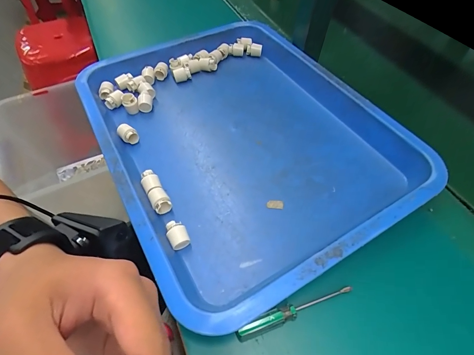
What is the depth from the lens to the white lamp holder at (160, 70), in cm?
46.7
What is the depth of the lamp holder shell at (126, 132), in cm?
38.2
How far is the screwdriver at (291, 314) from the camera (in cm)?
25.8
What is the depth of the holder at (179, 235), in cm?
29.6
